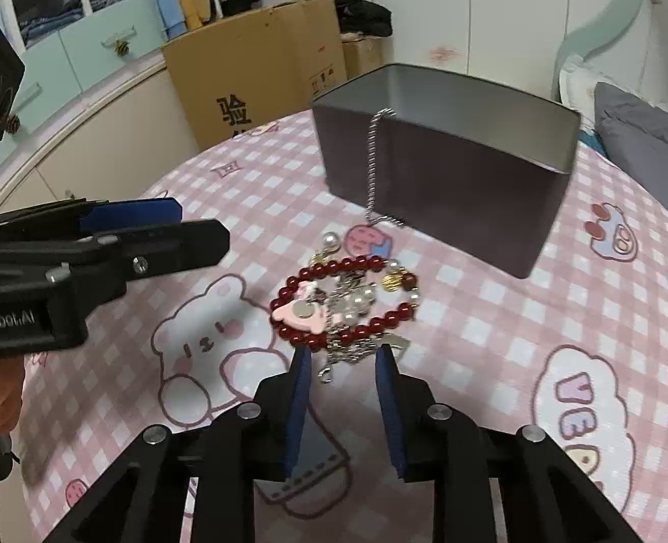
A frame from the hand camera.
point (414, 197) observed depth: 16.0 centimeters
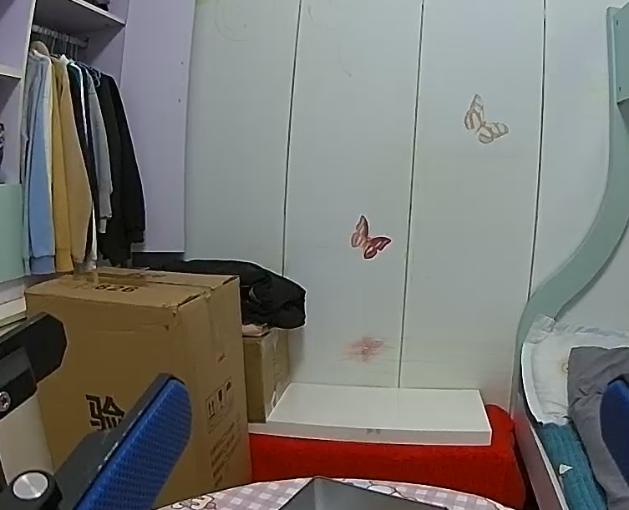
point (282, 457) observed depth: 135.3 centimeters
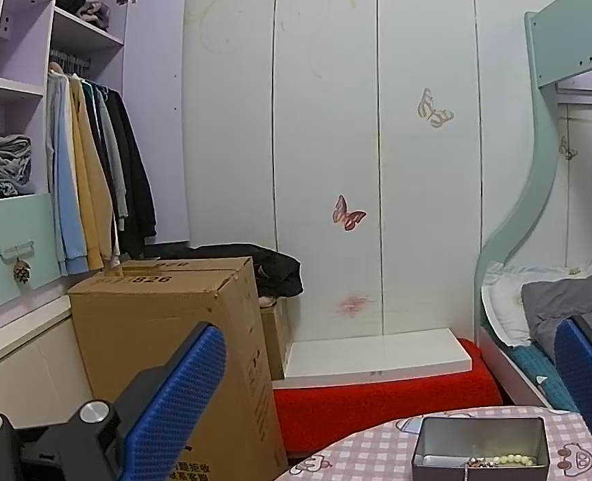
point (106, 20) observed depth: 138.0 centimeters
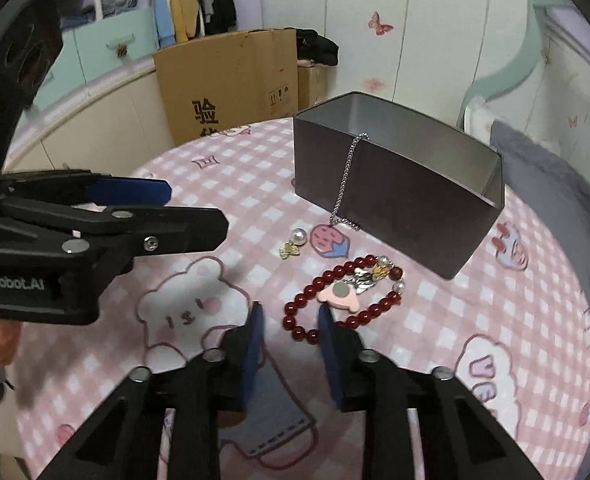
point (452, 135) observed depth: 16.1 centimeters
